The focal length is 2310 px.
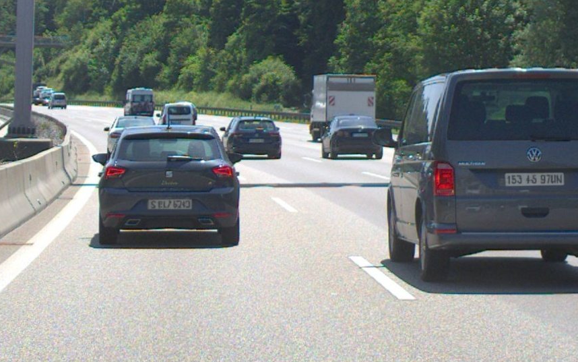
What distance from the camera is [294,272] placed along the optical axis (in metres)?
22.8

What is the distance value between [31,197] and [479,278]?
1399 cm

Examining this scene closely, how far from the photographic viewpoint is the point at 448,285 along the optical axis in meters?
21.1

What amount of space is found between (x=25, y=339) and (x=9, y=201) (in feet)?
43.3

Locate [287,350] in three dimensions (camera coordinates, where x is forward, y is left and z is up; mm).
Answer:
(15194, 12, -1106)

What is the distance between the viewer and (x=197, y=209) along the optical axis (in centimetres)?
2577

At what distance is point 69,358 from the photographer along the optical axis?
579 inches

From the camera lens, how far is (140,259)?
24.8 metres

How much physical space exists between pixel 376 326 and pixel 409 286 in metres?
3.78

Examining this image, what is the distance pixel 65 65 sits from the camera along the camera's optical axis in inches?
2111

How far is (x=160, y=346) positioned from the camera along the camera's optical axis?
15.4 metres

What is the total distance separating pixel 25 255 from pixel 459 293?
6500 mm

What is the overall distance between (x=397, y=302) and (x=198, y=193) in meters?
7.15

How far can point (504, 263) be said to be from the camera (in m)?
20.5

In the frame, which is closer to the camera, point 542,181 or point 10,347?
point 10,347

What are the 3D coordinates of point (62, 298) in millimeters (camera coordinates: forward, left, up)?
(19458, 1912, -984)

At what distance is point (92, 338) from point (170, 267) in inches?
305

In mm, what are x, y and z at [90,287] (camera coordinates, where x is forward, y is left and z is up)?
(20508, 1762, -942)

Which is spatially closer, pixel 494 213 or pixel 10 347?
pixel 10 347

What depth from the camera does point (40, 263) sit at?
23.6 meters
